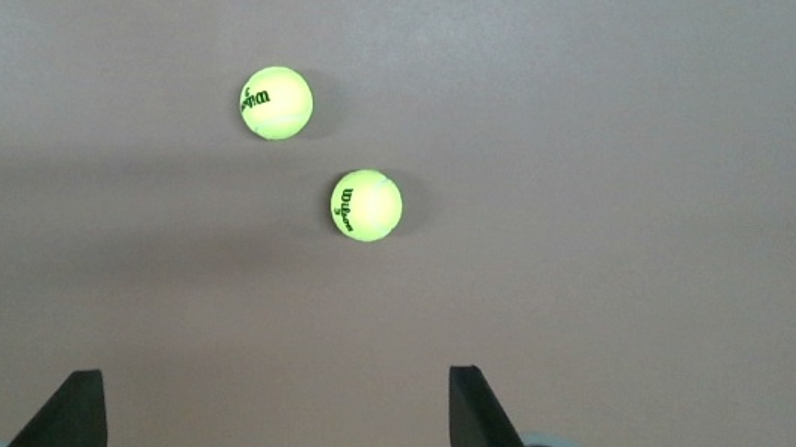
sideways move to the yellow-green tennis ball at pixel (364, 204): Right: 0.059 meters
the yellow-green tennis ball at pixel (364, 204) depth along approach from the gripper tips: 0.373 meters
